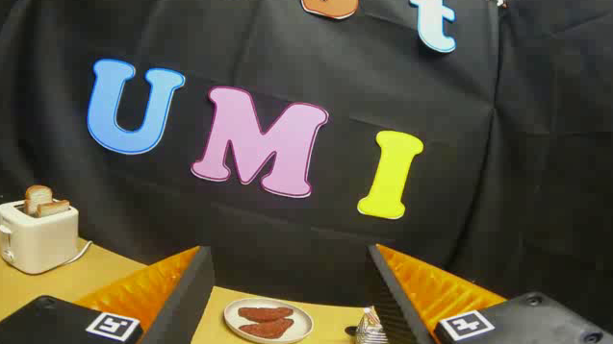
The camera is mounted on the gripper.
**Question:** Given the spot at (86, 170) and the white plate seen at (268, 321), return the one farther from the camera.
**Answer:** spot at (86, 170)

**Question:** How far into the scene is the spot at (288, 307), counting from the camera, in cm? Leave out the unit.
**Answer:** 72.3

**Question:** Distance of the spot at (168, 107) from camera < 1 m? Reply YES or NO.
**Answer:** YES.

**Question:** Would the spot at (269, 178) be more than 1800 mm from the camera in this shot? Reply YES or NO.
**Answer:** NO.

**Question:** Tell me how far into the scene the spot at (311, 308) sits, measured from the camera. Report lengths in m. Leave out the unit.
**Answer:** 0.775

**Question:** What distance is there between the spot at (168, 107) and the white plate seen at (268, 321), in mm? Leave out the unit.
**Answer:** 707

